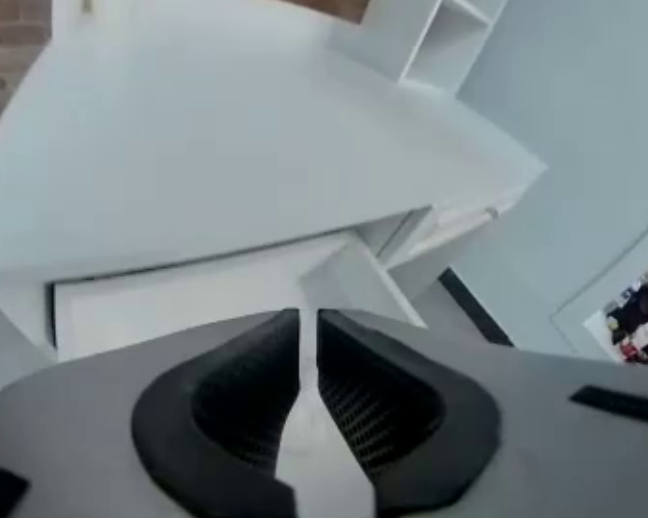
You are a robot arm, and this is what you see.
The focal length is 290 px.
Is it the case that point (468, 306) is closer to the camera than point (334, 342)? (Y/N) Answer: N
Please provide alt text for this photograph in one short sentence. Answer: A gripper with two fingers is positioned before a white desk with an open drawer.
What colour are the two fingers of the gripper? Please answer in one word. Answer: Black
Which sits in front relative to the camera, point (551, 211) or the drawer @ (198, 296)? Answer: the drawer @ (198, 296)
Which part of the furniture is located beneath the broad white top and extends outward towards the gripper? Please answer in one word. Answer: Drawer
